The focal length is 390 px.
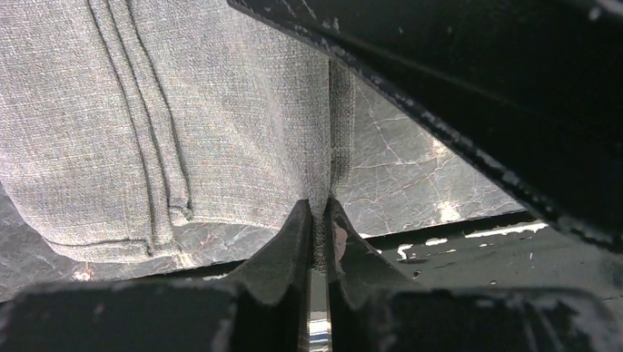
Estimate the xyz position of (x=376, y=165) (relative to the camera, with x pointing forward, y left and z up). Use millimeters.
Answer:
(186, -31, 5)

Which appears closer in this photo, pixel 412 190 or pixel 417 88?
pixel 417 88

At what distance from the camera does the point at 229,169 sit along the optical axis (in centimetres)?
18.3

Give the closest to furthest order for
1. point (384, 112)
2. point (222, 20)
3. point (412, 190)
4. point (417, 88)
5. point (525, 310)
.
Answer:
point (525, 310)
point (417, 88)
point (222, 20)
point (384, 112)
point (412, 190)

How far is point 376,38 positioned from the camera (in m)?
0.07

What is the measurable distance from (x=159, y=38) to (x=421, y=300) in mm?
157

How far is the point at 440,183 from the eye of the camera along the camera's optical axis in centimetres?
19.0

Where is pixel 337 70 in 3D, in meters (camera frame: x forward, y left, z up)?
(0.161, -0.011, 0.044)

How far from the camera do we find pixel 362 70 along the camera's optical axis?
0.07 meters

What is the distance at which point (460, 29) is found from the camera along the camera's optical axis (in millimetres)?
55

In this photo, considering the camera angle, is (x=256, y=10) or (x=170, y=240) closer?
(x=256, y=10)

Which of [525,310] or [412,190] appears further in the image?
[412,190]

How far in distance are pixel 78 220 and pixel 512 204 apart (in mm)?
210

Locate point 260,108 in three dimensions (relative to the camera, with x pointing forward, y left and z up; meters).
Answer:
(0.164, 0.021, 0.028)

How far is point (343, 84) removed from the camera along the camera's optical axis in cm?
16.5

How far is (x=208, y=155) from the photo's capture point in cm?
18.2

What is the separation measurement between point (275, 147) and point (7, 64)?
0.11 meters

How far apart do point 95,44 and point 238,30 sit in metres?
0.06

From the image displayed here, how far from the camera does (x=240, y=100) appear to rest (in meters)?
0.16

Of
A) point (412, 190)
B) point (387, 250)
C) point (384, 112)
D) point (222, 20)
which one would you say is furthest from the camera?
point (387, 250)

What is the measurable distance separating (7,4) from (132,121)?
0.06 meters

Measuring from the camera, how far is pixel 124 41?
0.16 meters

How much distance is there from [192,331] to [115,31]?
156mm
